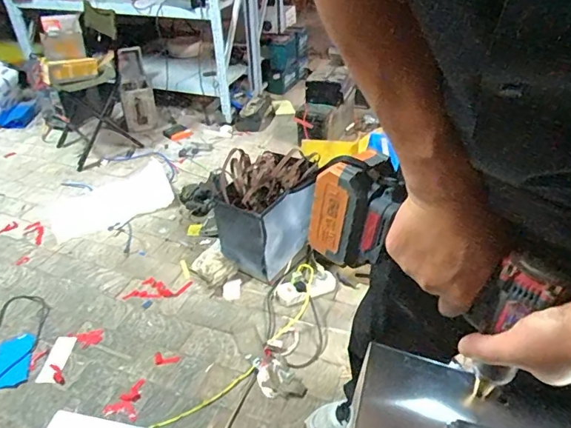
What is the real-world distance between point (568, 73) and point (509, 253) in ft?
0.472

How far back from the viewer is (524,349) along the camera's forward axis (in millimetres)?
375

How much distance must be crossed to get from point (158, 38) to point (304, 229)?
5.614 feet

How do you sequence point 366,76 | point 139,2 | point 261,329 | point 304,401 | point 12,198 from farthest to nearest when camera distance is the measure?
point 139,2 → point 12,198 → point 261,329 → point 304,401 → point 366,76

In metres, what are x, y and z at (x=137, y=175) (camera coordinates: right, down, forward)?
(-0.721, -0.186, 2.155)

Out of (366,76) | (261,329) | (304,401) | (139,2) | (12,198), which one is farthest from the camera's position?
(139,2)

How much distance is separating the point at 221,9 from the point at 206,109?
0.612m

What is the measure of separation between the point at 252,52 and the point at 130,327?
70.51 inches

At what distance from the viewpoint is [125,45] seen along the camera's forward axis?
239.2 centimetres

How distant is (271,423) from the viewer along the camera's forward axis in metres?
1.128

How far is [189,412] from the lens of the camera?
116.5 centimetres

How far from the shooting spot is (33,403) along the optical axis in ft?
3.939

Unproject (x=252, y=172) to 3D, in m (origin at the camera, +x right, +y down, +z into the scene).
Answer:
(-0.107, -0.134, 1.461)

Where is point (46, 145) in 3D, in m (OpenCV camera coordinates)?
(-1.404, -0.402, 2.579)

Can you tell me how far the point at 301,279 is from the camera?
1445 mm

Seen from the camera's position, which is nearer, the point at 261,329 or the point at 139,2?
the point at 261,329

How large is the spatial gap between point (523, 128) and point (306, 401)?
3.285 ft

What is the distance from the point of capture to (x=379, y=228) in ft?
1.496

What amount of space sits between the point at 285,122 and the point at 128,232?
1134 mm

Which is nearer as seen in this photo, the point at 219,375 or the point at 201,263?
the point at 219,375

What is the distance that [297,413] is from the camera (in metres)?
1.146

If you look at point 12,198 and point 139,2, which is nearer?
point 12,198

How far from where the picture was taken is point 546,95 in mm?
337
